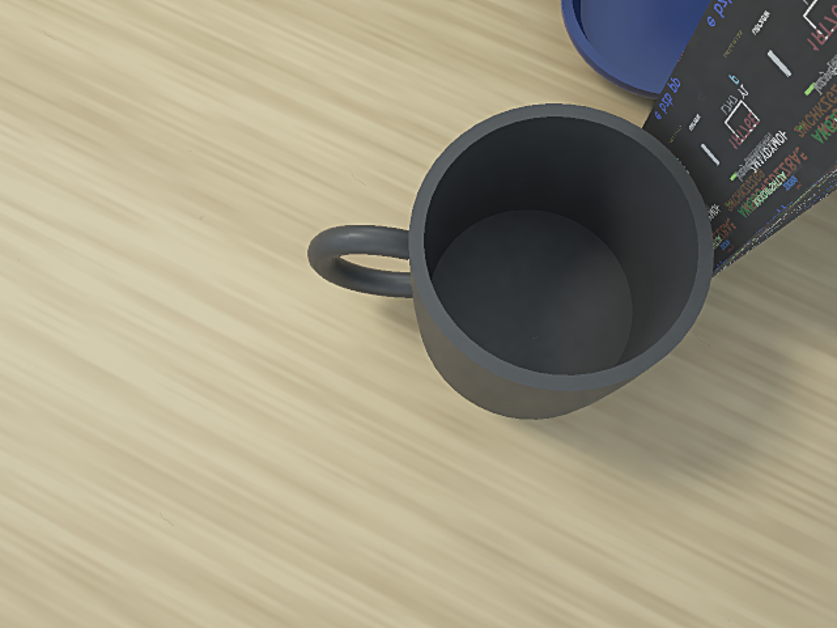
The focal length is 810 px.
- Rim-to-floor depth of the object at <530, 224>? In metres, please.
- 0.074 m
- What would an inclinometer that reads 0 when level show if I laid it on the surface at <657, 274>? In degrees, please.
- 88 degrees
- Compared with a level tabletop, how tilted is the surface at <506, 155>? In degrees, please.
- 89 degrees
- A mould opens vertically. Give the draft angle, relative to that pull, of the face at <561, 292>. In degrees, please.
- 90 degrees
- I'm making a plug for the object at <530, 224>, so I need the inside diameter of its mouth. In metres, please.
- 0.085 m
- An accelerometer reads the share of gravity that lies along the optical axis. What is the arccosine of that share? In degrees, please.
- 15 degrees
